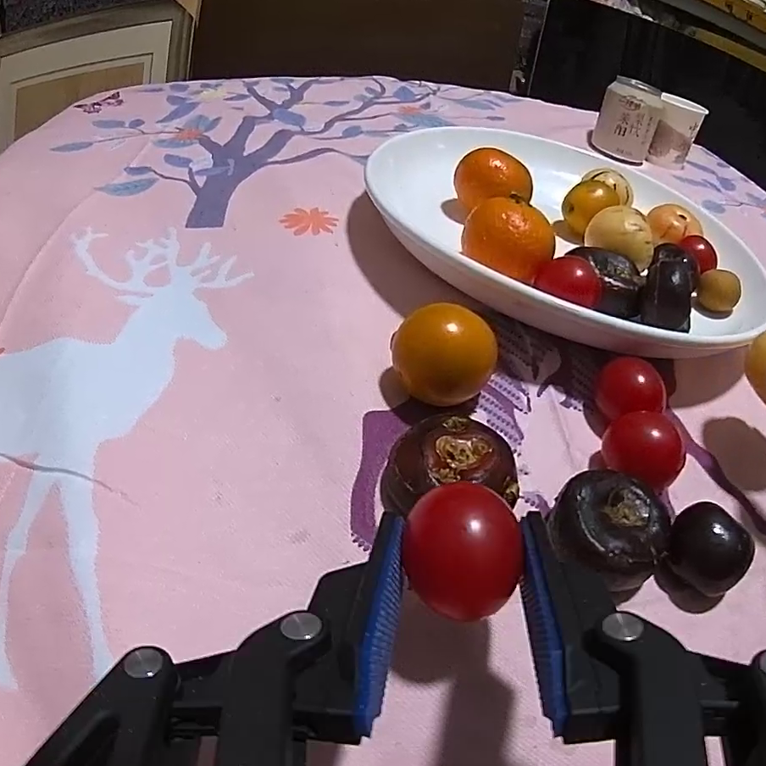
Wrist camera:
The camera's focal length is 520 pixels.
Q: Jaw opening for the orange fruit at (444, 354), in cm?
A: Around 3.7 centimeters
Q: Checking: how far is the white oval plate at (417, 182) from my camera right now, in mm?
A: Around 308 millimeters
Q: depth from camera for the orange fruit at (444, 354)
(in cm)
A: Around 18.0 centimeters
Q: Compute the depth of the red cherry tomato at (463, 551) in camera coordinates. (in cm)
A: Around 10.3 centimeters
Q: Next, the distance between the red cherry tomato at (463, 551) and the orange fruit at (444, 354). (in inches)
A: Around 3.5 inches
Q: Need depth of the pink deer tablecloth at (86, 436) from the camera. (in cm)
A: Around 14.5 centimeters
